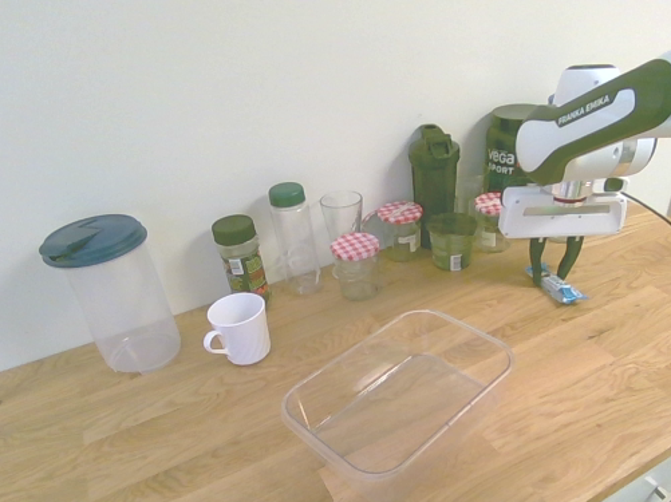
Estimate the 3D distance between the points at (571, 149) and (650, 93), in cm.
11.4
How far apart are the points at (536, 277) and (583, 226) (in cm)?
11.3
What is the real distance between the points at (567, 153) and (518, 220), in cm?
22.4
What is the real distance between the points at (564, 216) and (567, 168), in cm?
19.9
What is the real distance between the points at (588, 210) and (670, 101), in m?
0.353
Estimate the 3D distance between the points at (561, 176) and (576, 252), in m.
0.251
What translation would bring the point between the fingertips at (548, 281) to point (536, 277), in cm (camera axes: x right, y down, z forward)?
-2.6, -0.5, -1.9
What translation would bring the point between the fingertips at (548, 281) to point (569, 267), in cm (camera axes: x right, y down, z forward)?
2.8, -2.3, -2.8
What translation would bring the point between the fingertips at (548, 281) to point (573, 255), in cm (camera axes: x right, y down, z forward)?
3.0, -4.2, -4.1
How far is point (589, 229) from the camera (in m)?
0.841
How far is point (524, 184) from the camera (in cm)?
80.4
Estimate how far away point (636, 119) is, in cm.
50.9
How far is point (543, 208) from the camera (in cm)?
81.8
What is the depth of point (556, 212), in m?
0.823
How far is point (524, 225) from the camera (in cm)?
83.1
